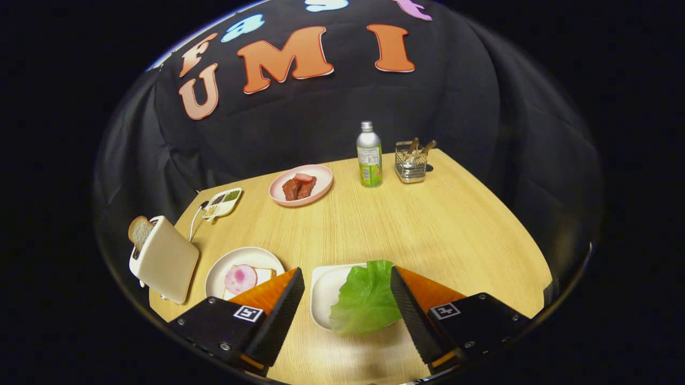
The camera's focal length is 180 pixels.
point (344, 140) range from camera: 681mm
camera range to the white tray at pixel (325, 292): 260mm
estimated depth of the white round plate at pixel (235, 262): 315mm
